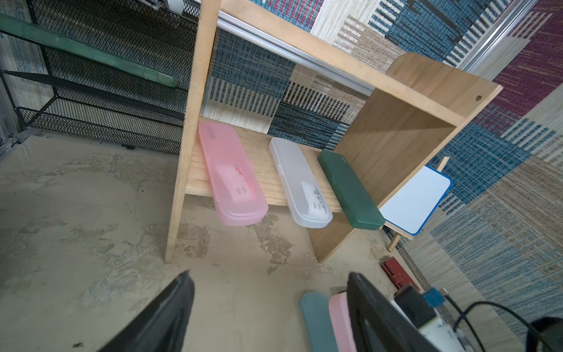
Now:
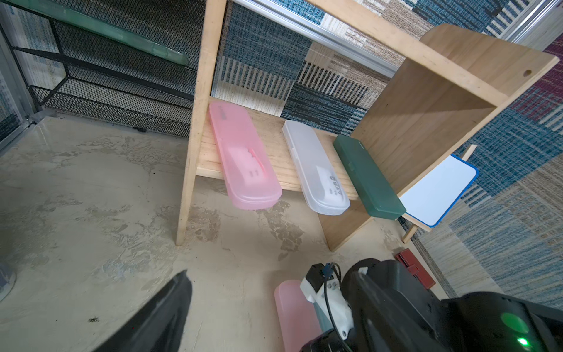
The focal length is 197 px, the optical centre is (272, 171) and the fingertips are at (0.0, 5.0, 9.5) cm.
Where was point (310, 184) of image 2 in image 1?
[295, 199]
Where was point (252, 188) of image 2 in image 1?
[239, 204]
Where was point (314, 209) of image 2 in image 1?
[299, 223]
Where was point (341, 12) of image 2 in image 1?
[314, 51]
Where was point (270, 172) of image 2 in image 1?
[257, 189]
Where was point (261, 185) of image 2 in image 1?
[248, 201]
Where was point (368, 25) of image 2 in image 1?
[338, 61]
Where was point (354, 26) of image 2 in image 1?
[325, 61]
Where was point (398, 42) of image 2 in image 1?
[365, 75]
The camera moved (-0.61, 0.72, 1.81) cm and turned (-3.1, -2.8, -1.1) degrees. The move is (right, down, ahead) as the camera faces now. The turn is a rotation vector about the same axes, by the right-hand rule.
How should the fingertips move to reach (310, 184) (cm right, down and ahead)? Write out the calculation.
Match in image 1: (295, 199)
Lens distortion: small
With the camera's turn undone = (295, 199) rotated by (3.1, 2.8, 1.1) degrees = (304, 189)
Parallax in x = 304 - 310 = -6 px, too small to triangulate
Depth by eye ~ 30.8 cm
Right of the camera = (x - centre x) * depth / focal length = (310 - 272) * 30.8 / 197 = 5.9 cm
Down from the camera = (y - centre y) * depth / focal length = (184 - 171) * 30.8 / 197 = 2.0 cm
From the fingertips = (right, down, depth) - fingertips = (5.9, 2.0, 30.8) - (0.0, 5.0, 9.5) = (5.9, -3.0, 21.3) cm
Between the fingers? no
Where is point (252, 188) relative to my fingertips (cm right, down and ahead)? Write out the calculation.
Match in image 1: (239, 204)
Lens distortion: small
With the camera's turn undone = (239, 204) rotated by (3.1, 2.8, 1.1) degrees = (249, 192)
Parallax in y = 192 - 188 = 4 px, too small to triangulate
Depth by eye ~ 25.3 cm
Right of the camera ~ -2.6 cm
Down from the camera ~ 2.0 cm
From the fingertips = (right, down, depth) - fingertips = (-2.6, 2.0, 25.3) - (0.0, 5.0, 9.5) = (-2.6, -3.0, 15.8) cm
Between the fingers? no
